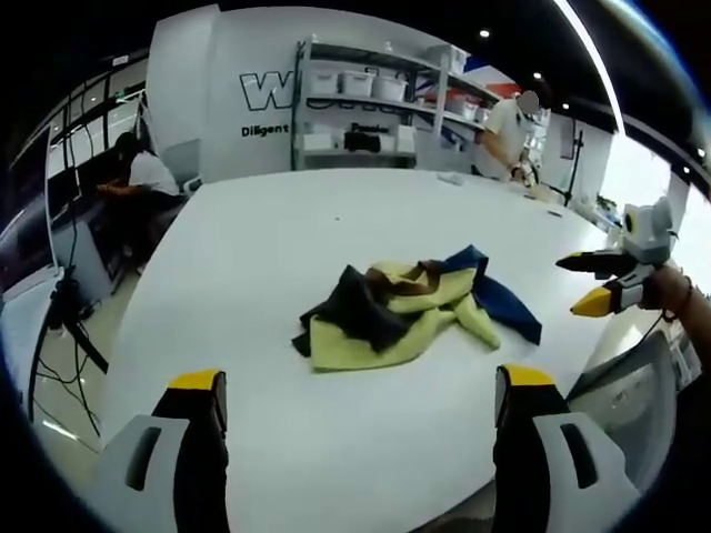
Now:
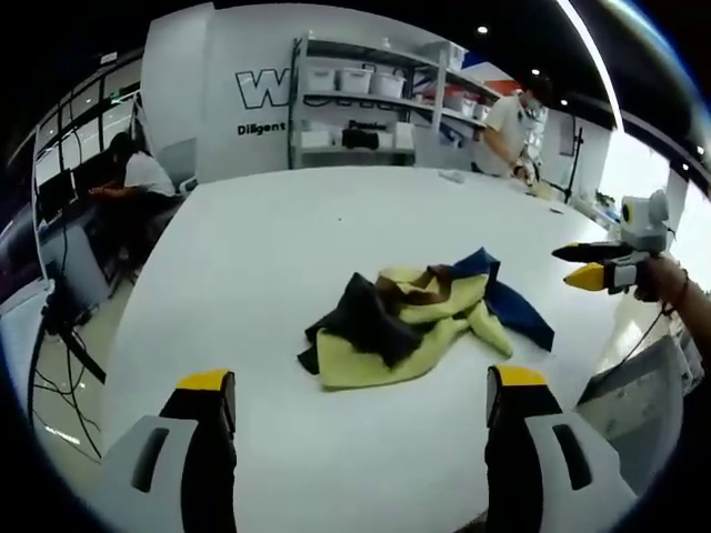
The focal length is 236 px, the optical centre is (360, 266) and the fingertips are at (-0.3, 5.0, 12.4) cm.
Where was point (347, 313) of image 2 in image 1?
[339, 302]
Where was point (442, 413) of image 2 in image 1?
[428, 398]
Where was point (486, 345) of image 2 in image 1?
[472, 337]
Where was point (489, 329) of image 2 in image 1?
[476, 321]
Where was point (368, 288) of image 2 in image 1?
[359, 279]
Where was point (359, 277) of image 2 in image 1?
[351, 269]
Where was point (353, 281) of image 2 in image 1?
[346, 273]
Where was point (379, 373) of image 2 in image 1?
[367, 357]
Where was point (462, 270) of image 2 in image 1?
[451, 265]
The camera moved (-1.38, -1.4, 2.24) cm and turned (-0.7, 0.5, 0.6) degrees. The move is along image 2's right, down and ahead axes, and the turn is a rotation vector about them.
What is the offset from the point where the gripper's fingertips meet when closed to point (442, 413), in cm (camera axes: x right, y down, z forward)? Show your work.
In image 1: (428, 398)
Lens distortion: too large to triangulate
Depth by eye ≈ 20.4 cm
Right of the camera ≈ 8.7 cm
Down from the camera ≈ 15.6 cm
Offset = (right, down, depth) - fingertips = (8.7, 15.6, 20.4) - (-0.3, 5.0, 12.4) = (9.0, 10.6, 8.0) cm
If I closed now, would that point be between the fingertips? no
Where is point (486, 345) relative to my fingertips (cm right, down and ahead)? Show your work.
In image 1: (472, 337)
Lens distortion: too large to triangulate
Depth by eye ≈ 27.9 cm
Right of the camera ≈ 17.2 cm
Down from the camera ≈ 10.9 cm
Offset = (right, down, depth) - fingertips = (17.2, 10.9, 27.9) - (-0.3, 5.0, 12.4) = (17.5, 5.9, 15.5) cm
If I closed now, would that point be between the fingertips? no
